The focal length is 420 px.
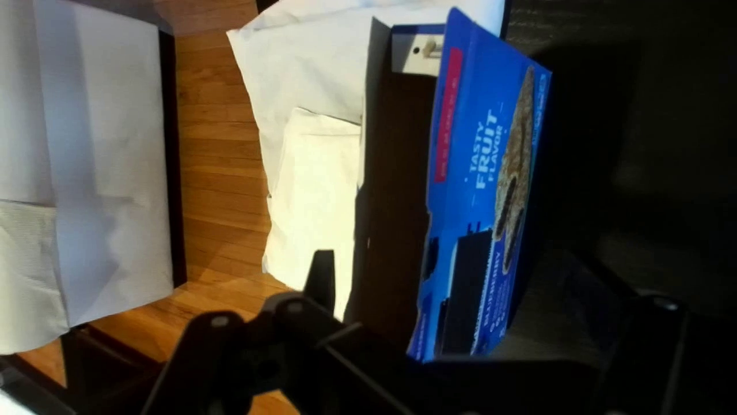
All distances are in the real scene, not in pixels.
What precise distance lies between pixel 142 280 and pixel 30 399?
2.680 ft

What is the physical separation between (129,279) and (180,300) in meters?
0.309

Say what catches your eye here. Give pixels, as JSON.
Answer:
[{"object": "opened blue box", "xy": [481, 195]}]

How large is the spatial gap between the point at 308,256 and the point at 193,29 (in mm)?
1515

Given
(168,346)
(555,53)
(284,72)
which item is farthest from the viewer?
(168,346)

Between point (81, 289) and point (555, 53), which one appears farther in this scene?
point (81, 289)

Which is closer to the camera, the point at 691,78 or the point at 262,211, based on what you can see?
the point at 691,78

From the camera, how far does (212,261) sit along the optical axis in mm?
1693

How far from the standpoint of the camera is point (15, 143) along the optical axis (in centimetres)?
118.7

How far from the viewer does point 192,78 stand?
1606 millimetres

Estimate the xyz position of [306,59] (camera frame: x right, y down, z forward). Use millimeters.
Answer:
(-54, -125, 351)

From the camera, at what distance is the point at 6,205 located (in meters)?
1.160

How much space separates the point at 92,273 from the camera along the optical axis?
4.723ft

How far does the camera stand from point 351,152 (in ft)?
1.088

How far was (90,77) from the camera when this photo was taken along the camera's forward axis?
1.378 metres

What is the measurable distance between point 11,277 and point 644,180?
1532 mm

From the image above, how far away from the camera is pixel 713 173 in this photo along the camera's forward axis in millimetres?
250

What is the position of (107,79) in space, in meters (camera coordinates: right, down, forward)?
(-0.890, -0.444, 1.430)
